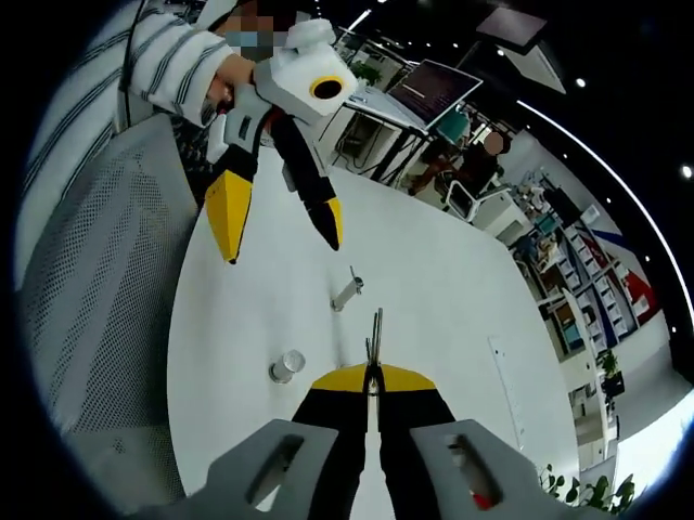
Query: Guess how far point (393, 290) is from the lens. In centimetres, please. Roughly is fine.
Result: 37 centimetres
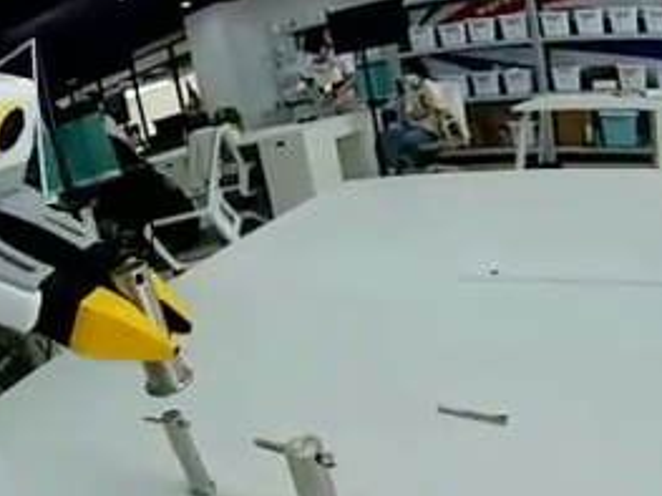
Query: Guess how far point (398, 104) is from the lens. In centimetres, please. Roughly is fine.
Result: 438 centimetres
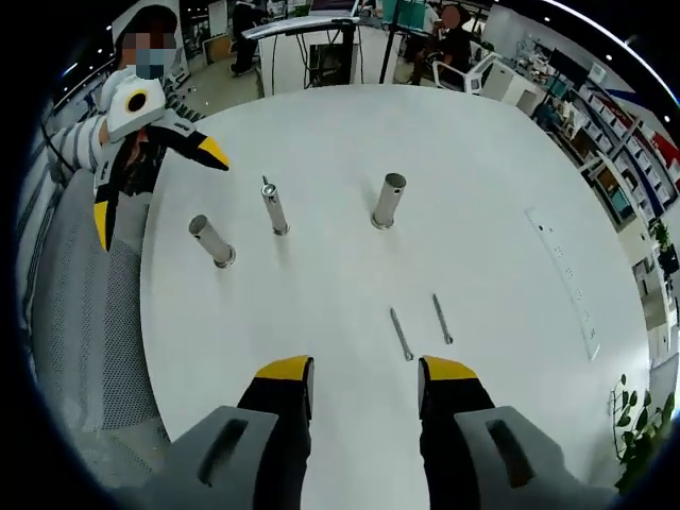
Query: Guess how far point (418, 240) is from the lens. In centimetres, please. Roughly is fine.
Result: 24 centimetres
